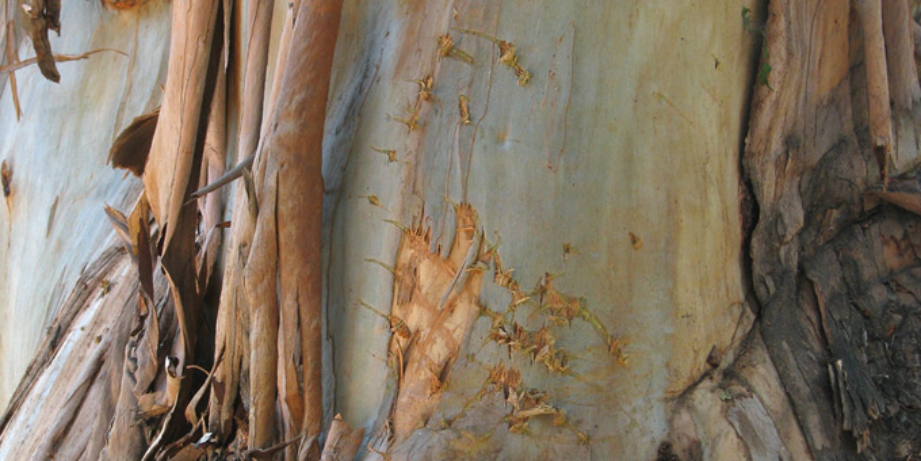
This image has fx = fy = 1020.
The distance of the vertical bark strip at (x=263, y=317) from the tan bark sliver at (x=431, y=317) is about 0.8 feet.
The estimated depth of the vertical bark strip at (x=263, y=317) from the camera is 4.6 feet.
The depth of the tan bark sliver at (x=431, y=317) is 4.5 feet.
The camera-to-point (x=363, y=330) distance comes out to 4.7 feet.
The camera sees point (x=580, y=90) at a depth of 4.6 feet.
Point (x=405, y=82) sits 4.7 feet from the camera.
